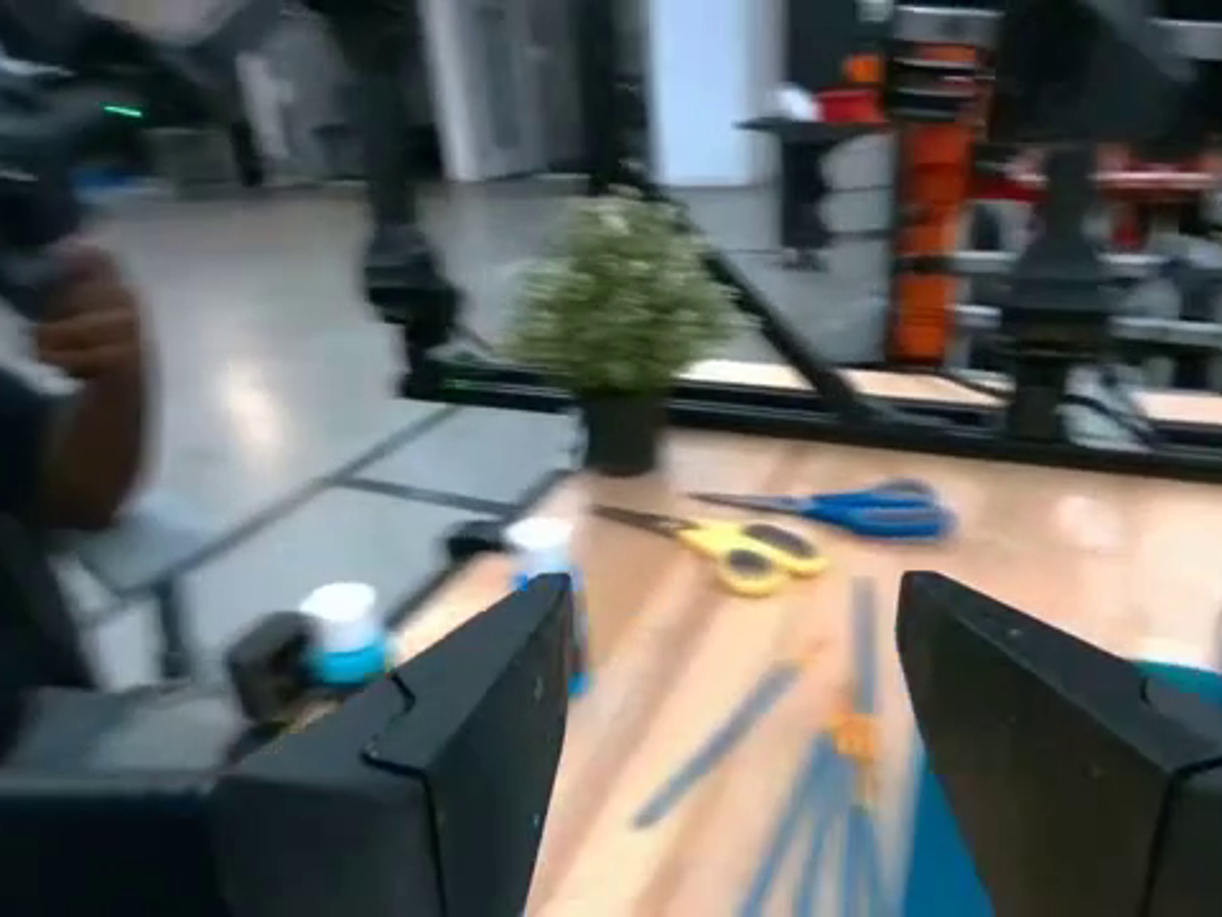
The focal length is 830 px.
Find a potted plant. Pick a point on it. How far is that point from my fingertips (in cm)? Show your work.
Where the fingertips would meet: at (733, 599), depth: about 10.9 cm
Potted plant: at (630, 314), depth: about 59.3 cm
Forward = object depth - fingertip depth = 59.3 - 10.9 = 48.4 cm
Right of the fingertips: about -2.7 cm
Down from the fingertips: about -12.2 cm
Distance = sqrt(forward^2 + right^2 + down^2) = sqrt(48.4^2 + (-2.7)^2 + (-12.2)^2) = 50.0 cm
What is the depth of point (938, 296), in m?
2.480
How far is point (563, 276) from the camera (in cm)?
59.7
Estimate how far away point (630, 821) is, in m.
0.378
